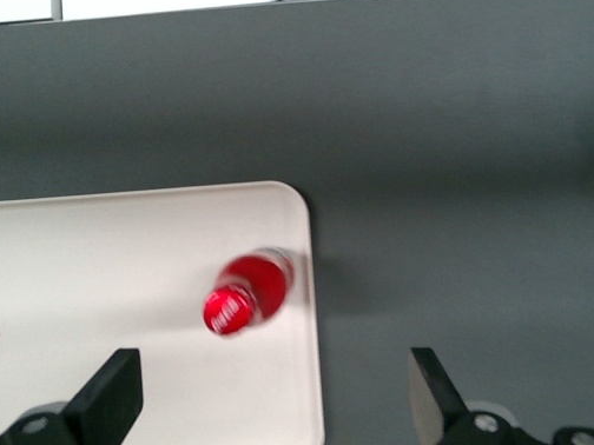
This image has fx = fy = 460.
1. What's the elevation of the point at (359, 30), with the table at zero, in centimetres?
Around 0.0 centimeters
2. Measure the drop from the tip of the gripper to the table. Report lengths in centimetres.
Around 27.3 centimeters
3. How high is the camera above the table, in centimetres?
Around 43.0 centimeters
